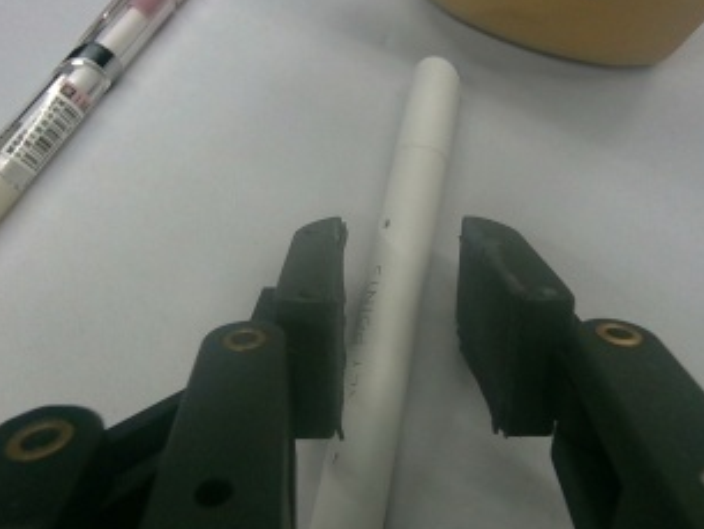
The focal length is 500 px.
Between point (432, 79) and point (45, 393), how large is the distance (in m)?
0.115

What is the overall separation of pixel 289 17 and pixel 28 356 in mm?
110

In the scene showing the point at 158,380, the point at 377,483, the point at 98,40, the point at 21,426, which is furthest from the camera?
the point at 98,40

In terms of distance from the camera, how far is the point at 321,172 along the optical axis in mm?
124

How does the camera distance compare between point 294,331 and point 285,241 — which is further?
point 285,241

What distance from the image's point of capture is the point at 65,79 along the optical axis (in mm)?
128

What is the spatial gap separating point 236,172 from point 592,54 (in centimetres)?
9.3

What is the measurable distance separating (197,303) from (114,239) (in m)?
0.028

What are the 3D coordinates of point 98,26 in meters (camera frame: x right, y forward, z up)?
(-0.068, 0.135, 0.064)

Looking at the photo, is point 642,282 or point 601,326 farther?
point 642,282

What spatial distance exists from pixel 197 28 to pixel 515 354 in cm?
12.8

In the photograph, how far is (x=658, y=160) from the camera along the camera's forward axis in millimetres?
119

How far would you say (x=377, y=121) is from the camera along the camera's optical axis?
0.422 feet

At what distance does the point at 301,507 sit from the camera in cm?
9.4

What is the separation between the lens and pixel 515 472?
0.097m

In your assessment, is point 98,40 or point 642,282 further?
point 98,40

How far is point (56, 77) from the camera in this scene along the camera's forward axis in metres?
0.128

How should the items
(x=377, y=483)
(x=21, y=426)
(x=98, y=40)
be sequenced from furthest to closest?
(x=98, y=40)
(x=377, y=483)
(x=21, y=426)

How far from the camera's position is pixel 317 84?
0.134 meters

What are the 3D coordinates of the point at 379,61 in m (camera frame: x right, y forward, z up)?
(0.008, 0.136, 0.055)

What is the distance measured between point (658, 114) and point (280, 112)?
0.317ft

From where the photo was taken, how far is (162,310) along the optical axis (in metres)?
0.114

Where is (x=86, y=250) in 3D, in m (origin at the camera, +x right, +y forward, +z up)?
(-0.063, 0.121, 0.003)
